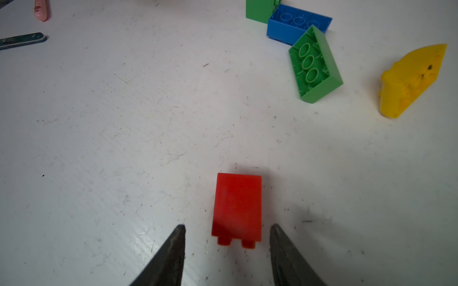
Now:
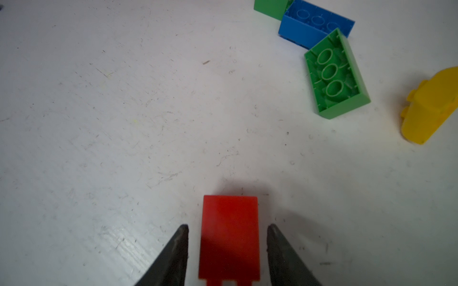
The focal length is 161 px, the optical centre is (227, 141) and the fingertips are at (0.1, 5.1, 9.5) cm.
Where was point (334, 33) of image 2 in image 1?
[310, 29]
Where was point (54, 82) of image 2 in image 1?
[87, 90]
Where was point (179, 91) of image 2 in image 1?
[184, 89]
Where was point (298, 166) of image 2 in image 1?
[284, 143]
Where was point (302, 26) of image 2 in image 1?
[285, 26]
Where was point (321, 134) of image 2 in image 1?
[304, 116]
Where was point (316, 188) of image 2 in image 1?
[299, 160]
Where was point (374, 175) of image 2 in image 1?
[353, 147]
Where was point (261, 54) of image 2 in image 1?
[252, 54]
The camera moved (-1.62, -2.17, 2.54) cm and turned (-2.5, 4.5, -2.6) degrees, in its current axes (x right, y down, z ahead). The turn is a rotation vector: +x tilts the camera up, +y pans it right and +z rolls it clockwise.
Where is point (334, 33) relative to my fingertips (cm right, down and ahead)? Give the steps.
In image 1: (310, 29)
Lens distortion: small
With the camera's turn undone = (310, 29) rotated by (2.5, -4.5, 2.6) degrees = (302, 26)
Disparity in x = 302 − 334 = -32 px
Pixels from centre = 302 − 227 = 75 px
Depth = (focal length × move right − pixels from centre × move ahead) / disparity = (161 × (-1.62) − 75 × 2.54) / (-32) = (-260.82 − 190.5) / (-32) = -451.32 / (-32) = 14.1 cm
Right of the camera ≈ 9.3 cm
Down from the camera ≈ -8.8 cm
Offset = (right, down, depth) − fingertips = (9.3, -8.8, 14.1) − (0.1, 5.1, 9.5) = (9.2, -13.9, 4.6) cm
Would the fingertips close on that exact spot? no
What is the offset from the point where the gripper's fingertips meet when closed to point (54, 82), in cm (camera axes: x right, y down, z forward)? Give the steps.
In image 1: (87, 90)
Lens distortion: small
With the camera's turn undone = (87, 90) rotated by (2.5, -4.5, 2.6) degrees = (63, 71)
Disparity in y = 71 − 82 = -11 px
Pixels from centre = 71 − 141 = -70 px
Depth = (focal length × move down − pixels from centre × move ahead) / disparity = (161 × (-2.17) − (-70) × 2.54) / (-11) = (-349.37 − (-177.8)) / (-11) = -171.57 / (-11) = 15.6 cm
Right of the camera ≈ -16.9 cm
Down from the camera ≈ -5.3 cm
Offset = (right, down, depth) − fingertips = (-16.9, -5.3, 15.6) − (0.1, 5.1, 9.5) = (-17.0, -10.4, 6.1) cm
Would the fingertips close on that exact spot? no
